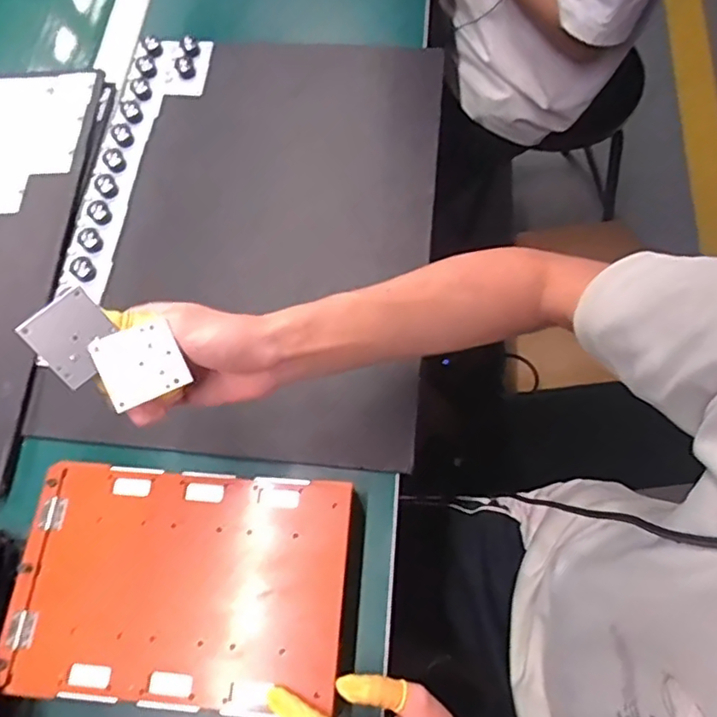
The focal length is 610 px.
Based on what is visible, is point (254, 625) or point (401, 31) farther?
point (401, 31)

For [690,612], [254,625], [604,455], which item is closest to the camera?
[690,612]

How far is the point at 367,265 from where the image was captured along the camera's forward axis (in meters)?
0.60

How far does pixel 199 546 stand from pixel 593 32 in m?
0.71

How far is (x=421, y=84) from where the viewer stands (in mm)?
645

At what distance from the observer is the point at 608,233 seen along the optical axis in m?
1.30

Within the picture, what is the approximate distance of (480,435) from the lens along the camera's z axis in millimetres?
991

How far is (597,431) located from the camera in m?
0.94

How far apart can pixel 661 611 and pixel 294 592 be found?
247 mm

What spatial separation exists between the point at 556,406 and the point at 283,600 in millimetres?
630

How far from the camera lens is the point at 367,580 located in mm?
495

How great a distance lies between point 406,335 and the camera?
0.46m

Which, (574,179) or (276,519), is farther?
(574,179)

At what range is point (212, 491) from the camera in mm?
482

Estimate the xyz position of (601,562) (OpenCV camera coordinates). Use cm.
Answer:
(17.5, 14.7, 43.9)

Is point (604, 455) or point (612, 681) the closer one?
point (612, 681)

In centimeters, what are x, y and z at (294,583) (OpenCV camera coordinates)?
(-4.7, 16.7, 45.2)

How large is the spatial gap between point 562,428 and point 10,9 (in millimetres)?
975

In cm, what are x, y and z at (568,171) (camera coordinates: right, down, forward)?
(52.3, -46.3, 151.1)

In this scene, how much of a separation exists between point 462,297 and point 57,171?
461 mm

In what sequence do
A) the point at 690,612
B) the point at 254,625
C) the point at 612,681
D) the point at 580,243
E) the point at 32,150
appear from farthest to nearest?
1. the point at 580,243
2. the point at 32,150
3. the point at 254,625
4. the point at 612,681
5. the point at 690,612

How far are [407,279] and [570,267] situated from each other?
0.13 meters

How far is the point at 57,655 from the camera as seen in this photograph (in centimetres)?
44.4
